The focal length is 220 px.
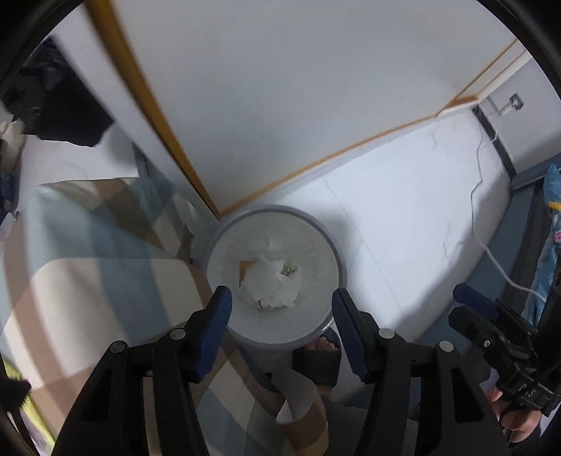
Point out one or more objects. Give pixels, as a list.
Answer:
- orange wrapper (245, 267)
- white cable (498, 266)

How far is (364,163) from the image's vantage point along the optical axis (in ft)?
1.883

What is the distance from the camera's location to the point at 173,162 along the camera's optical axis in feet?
0.566

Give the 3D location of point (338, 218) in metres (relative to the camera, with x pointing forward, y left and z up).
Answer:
(0.551, -0.155, 0.054)

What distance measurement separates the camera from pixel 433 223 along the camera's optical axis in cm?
57.5

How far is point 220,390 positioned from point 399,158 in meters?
0.742

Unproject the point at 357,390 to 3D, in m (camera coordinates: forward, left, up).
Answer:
(0.488, -0.226, -0.444)

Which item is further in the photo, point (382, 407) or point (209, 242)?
point (209, 242)

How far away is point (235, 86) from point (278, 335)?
30.8 centimetres

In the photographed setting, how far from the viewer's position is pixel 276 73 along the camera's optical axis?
0.138 meters

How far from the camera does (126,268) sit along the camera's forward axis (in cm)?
14.4

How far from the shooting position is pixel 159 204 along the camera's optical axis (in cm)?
27.2

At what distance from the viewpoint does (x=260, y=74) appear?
132mm

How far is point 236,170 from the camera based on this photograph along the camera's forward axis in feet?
0.905

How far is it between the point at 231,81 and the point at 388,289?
1.934ft

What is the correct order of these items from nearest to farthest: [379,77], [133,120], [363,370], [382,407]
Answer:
[382,407] → [363,370] → [133,120] → [379,77]

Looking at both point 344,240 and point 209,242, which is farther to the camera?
point 344,240

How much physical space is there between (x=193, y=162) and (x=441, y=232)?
0.737 metres
